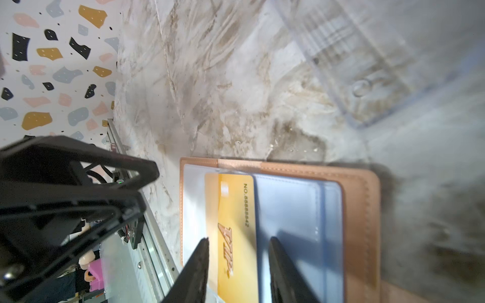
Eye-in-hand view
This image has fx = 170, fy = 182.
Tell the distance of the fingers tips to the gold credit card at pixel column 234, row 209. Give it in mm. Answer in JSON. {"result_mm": 25}
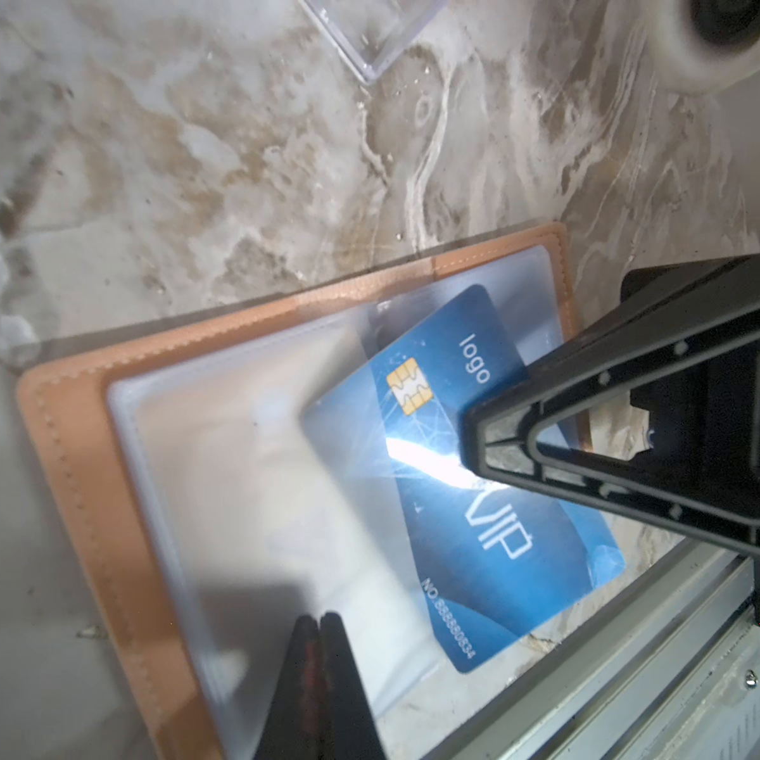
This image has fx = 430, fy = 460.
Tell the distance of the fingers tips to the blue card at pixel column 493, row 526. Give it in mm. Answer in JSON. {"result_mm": 55}
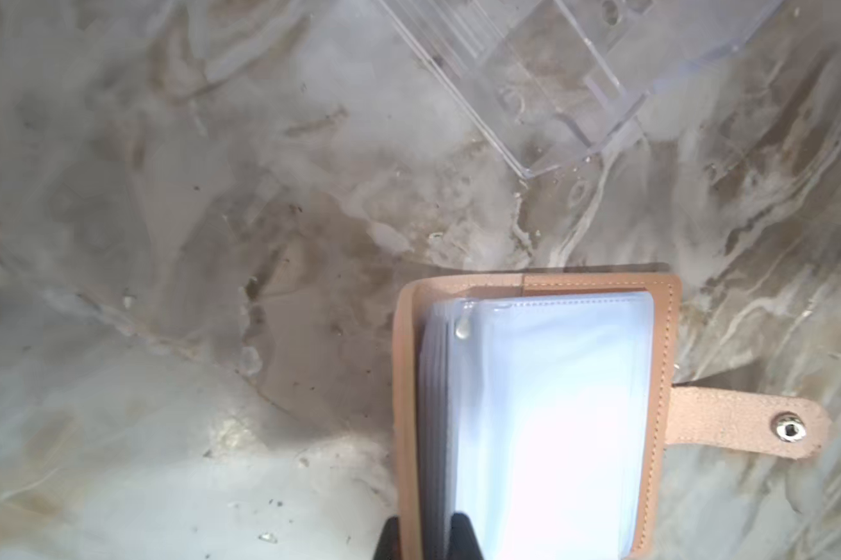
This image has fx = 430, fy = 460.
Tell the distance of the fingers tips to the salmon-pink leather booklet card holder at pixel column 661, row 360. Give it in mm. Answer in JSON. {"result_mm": 112}
